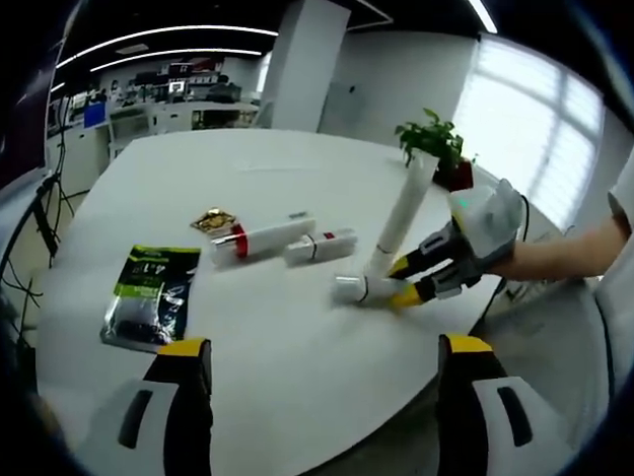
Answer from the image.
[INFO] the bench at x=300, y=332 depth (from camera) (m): 0.222
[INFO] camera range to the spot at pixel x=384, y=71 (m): 2.333
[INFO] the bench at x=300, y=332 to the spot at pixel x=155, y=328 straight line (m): 0.165
